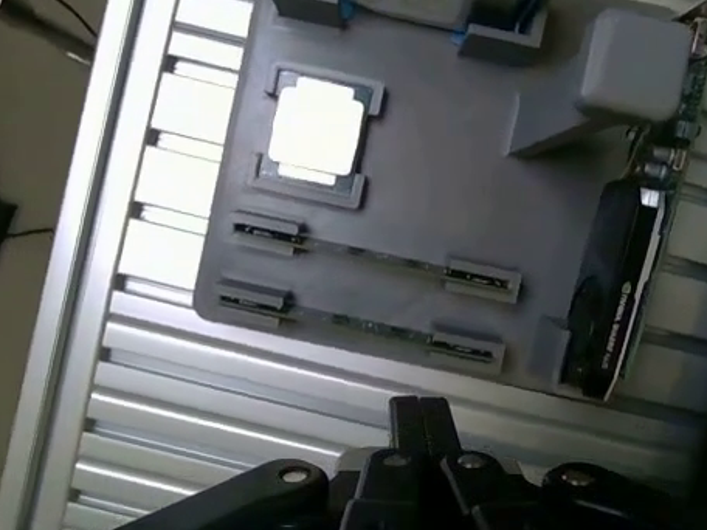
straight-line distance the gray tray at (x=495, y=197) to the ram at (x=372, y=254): 69 millimetres
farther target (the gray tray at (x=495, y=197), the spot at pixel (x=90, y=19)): the spot at pixel (x=90, y=19)
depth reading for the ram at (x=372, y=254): 312 millimetres
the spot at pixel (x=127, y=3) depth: 317 millimetres
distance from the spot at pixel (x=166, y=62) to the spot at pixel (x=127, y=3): 36 millimetres
